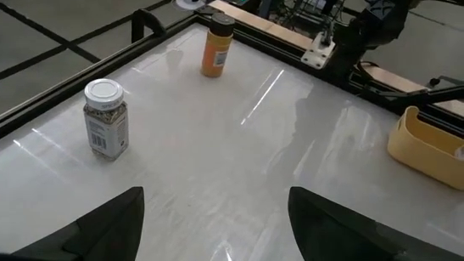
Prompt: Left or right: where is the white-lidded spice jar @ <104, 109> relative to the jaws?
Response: Left, I think.

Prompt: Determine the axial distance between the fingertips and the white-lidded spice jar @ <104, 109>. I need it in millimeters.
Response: About 226 millimeters, forward only.

